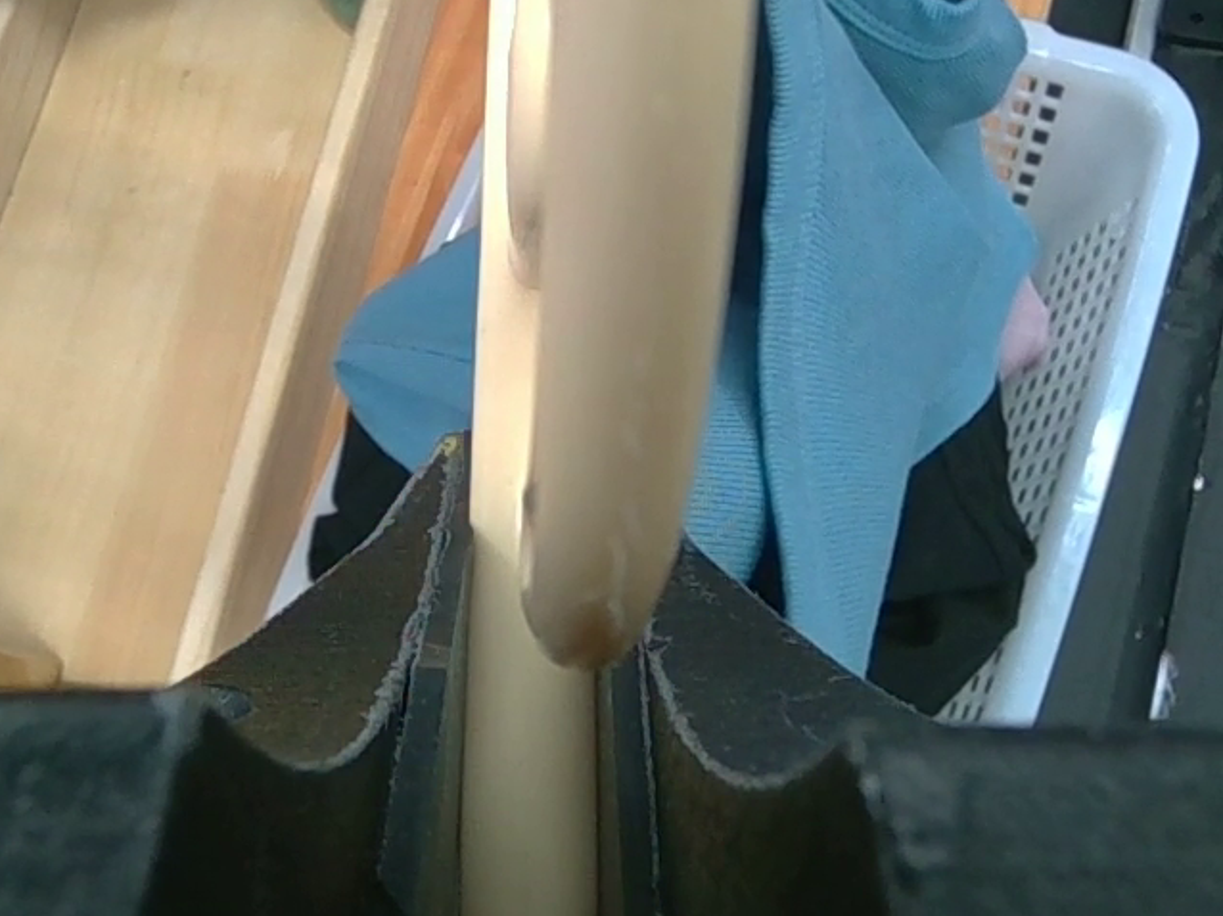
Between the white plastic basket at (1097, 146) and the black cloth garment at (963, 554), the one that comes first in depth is the black cloth garment.
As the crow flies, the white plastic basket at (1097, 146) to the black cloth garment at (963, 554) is 190 mm.
